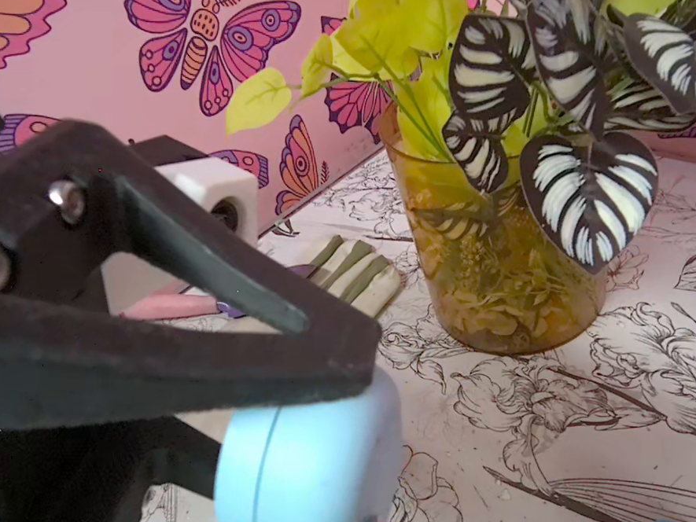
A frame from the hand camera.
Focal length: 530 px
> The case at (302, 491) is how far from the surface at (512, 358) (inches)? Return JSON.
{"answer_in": 13.6}
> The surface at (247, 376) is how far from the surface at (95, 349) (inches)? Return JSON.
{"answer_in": 0.9}
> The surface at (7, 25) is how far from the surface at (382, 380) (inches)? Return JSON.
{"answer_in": 22.8}
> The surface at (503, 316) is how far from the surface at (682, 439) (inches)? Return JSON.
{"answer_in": 5.4}
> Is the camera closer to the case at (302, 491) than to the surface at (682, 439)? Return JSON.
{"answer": true}
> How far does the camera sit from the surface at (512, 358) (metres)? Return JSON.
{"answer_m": 0.402}
